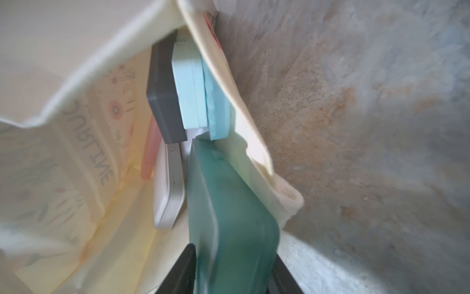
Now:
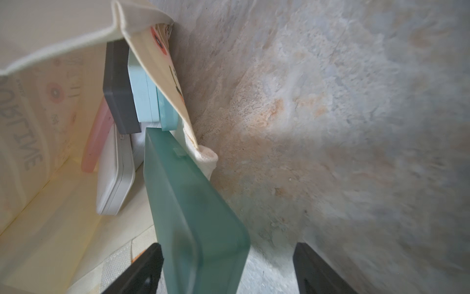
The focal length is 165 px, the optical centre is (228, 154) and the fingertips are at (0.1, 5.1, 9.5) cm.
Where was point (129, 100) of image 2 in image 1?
[174, 104]
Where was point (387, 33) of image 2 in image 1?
out of view
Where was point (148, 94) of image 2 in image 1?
[195, 95]
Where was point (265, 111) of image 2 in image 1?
[326, 104]
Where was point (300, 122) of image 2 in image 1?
[385, 119]
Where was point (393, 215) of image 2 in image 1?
out of view
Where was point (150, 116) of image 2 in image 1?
[197, 122]
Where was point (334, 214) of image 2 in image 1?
[450, 263]
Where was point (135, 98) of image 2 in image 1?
[181, 100]
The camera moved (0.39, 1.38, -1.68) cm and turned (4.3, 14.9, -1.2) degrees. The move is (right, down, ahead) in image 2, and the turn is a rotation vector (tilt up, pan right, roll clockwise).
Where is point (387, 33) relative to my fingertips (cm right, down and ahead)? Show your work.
Same point in image 1: out of view, so can't triangulate
Depth by eye ≈ 9.1 cm
Right of the camera ≈ 8.8 cm
Down from the camera ≈ -6.2 cm
Offset = (right, down, depth) - fingertips = (8.8, -6.2, 9.1) - (0.1, 5.1, 9.5) = (8.7, -11.3, -0.4) cm
Between the fingers? no
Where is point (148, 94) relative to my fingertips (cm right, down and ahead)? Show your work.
Same point in image 1: (195, 95)
Lens distortion: small
With the camera's turn undone = (195, 95) rotated by (-4.3, -14.9, 1.2) degrees = (150, 103)
Parallax in y = 103 - 94 = 9 px, too small to triangulate
Depth by eye ≈ 15.5 cm
Right of the camera ≈ -7.5 cm
Down from the camera ≈ -5.3 cm
Offset = (right, down, depth) - fingertips = (-7.5, -5.3, 15.5) - (0.1, 5.1, 9.5) = (-7.6, -10.4, 6.0) cm
Between the fingers? no
